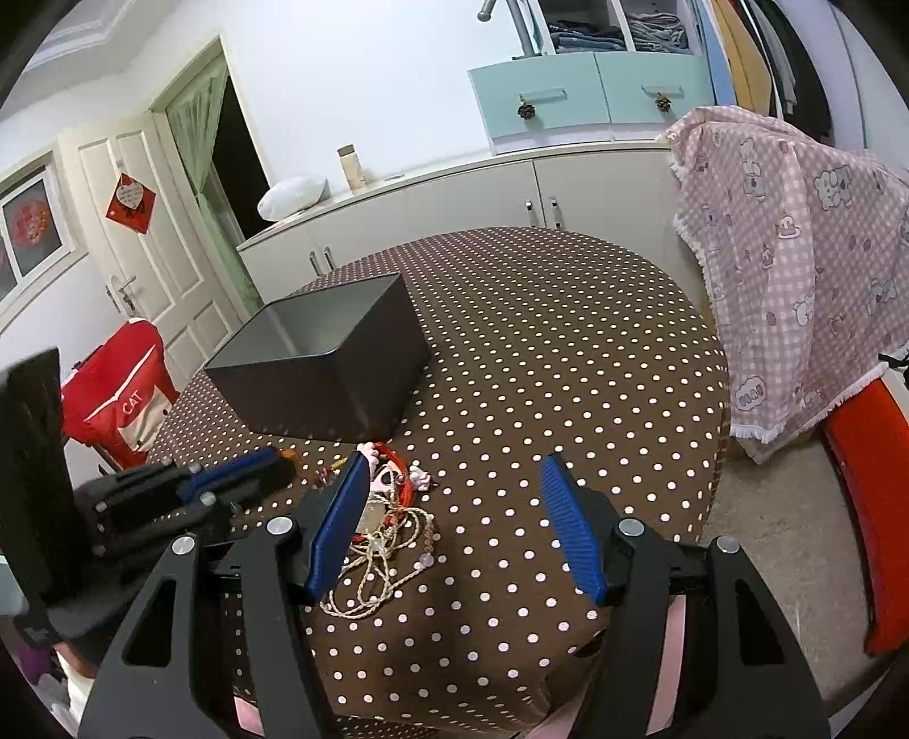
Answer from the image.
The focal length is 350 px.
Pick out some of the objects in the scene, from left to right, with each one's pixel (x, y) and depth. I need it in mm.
white cabinet: [280, 264]; 1168 mm
white plastic bag: [290, 195]; 1249 mm
black storage box: [344, 362]; 169 mm
beige bottle: [349, 160]; 1185 mm
white cabinet: [353, 232]; 1043 mm
white cabinet: [504, 194]; 882 mm
white cabinet: [628, 199]; 800 mm

